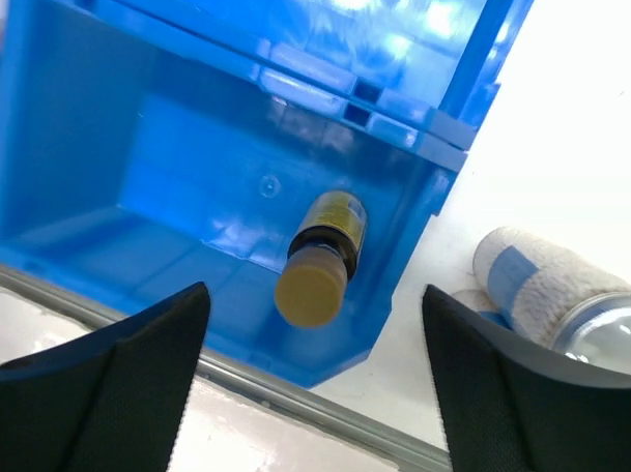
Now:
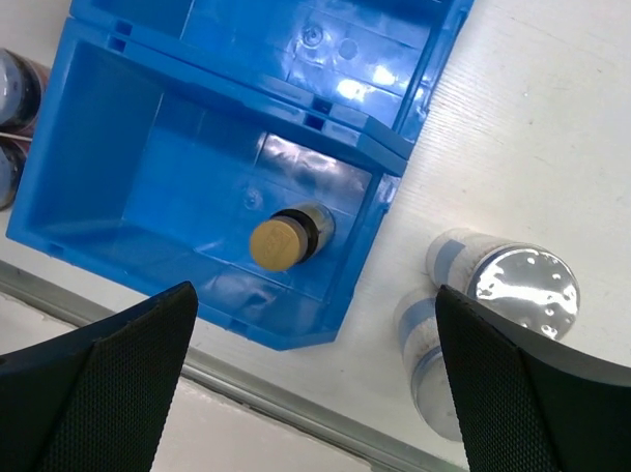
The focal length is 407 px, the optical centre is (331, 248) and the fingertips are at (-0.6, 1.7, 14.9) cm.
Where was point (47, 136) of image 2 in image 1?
[3, 125]
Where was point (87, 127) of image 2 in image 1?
[58, 108]
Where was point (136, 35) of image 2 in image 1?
out of view
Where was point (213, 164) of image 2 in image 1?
[221, 141]
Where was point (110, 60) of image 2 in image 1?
[79, 17]
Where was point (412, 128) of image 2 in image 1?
[477, 109]
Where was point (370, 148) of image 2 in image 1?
[428, 148]
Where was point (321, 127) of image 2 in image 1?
[366, 122]
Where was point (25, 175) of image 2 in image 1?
out of view
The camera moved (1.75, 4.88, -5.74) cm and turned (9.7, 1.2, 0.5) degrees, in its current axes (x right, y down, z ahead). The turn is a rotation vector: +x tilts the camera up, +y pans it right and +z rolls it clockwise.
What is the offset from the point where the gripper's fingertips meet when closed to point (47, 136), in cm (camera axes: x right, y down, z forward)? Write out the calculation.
In image 1: (3, 125)
Lens distortion: small
With the camera's turn undone = (3, 125) rotated by (-9.7, -1.2, -0.5) degrees = (0, 199)
Parallax in y = 199 - 136 = 63 px
Pixels from centre = 199 - 248 = -49 px
Depth = (focal length * move down - pixels from centre * move ahead) / parallax = (407 * 4.88 - (-49) * (-5.74)) / 63 = (1986.16 - 281.26) / 63 = 1704.9 / 63 = 27.1 cm
Right of the camera ≈ -19.2 cm
Down from the camera ≈ -7.6 cm
From the fingertips = (right, down, depth) - fingertips = (-19.2, -7.6, 27.1) - (-0.6, 1.7, 14.9) = (-18.6, -9.3, 12.2) cm
Is that point where the fingertips would close? no
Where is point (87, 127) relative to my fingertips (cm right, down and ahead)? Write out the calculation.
In image 1: (58, 108)
Lens distortion: small
With the camera's turn undone = (58, 108) rotated by (-9.7, -1.2, -0.5) degrees = (56, 182)
Parallax in y = 182 - 127 = 55 px
Pixels from centre = 182 - 248 = -66 px
Depth = (focal length * move down - pixels from centre * move ahead) / parallax = (407 * 4.88 - (-66) * (-5.74)) / 55 = (1986.16 - 378.84) / 55 = 1607.32 / 55 = 29.2 cm
Right of the camera ≈ -17.7 cm
Down from the camera ≈ -8.8 cm
From the fingertips = (right, down, depth) - fingertips = (-17.7, -8.8, 29.2) - (-0.6, 1.7, 14.9) = (-17.1, -10.5, 14.3) cm
Is that point where the fingertips would close? no
